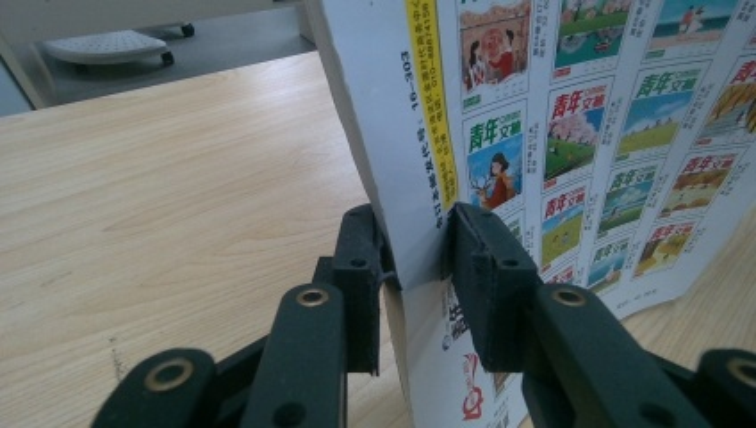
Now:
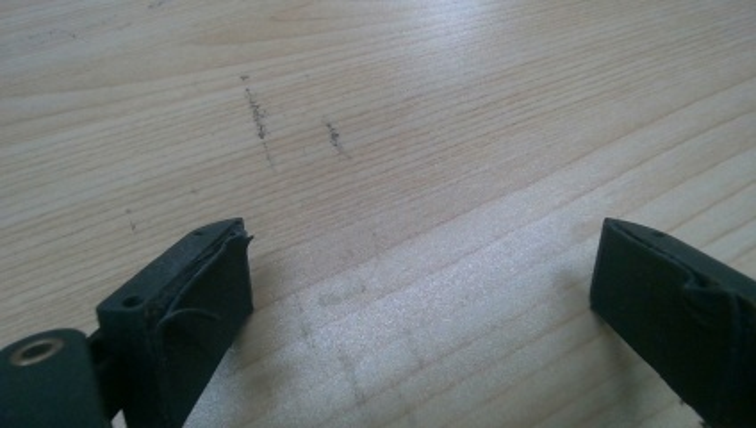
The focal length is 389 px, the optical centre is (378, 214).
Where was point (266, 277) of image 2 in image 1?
out of view
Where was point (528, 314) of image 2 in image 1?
out of view
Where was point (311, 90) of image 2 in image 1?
[163, 341]
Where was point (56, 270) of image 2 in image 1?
out of view
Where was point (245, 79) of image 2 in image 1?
[113, 338]
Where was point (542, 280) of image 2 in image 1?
out of view
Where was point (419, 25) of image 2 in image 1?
[248, 278]
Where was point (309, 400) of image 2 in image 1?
out of view
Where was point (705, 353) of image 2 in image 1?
on the gripper
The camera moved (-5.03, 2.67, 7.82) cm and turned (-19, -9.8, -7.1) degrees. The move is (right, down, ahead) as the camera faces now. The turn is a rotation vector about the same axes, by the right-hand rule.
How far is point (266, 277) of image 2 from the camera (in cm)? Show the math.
Same point in image 1: out of view, so can't triangulate
Estimated depth ≈ 10.5 cm
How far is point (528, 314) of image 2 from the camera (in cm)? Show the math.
Same point in image 1: out of view, so can't triangulate
Estimated depth ≈ 9.9 cm
